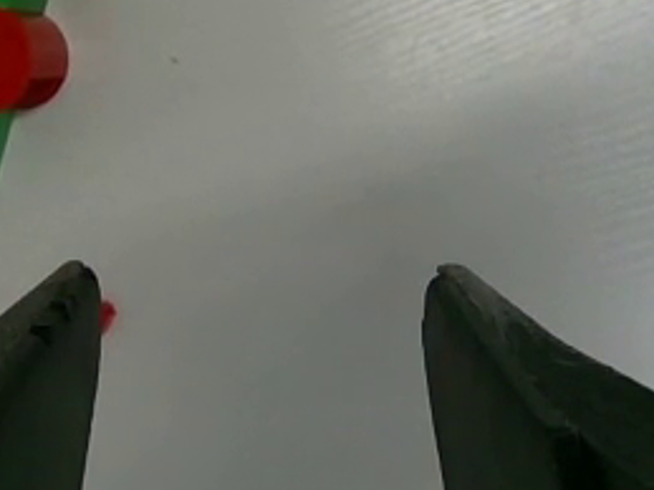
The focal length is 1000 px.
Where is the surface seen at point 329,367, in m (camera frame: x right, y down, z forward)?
(0.000, 0.043, 0.361)

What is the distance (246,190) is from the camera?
0.353m

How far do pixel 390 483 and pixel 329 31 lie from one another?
16.1cm

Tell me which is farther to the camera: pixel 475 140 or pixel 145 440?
pixel 145 440

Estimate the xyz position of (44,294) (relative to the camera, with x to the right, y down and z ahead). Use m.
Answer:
(-0.036, 0.006, 0.127)

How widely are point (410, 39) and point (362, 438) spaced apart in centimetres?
14.2

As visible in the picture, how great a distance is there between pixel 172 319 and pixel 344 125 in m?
0.096

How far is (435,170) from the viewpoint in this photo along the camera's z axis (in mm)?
342

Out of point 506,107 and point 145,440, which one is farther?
point 145,440

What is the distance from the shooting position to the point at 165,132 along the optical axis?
35.4 centimetres

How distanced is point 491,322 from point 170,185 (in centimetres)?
25.2

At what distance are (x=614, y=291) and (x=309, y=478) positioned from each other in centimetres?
12.7

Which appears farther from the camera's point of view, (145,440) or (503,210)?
(145,440)

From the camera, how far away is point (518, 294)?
0.346m

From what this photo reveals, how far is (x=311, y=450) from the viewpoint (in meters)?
0.367

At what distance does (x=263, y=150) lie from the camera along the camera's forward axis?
35.0 centimetres

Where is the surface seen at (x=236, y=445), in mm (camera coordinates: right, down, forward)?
(-34, 72, 372)

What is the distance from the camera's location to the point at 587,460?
7.9cm

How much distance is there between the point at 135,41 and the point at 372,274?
0.118 metres

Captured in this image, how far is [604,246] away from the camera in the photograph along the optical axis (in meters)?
0.339

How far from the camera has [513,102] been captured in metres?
0.334
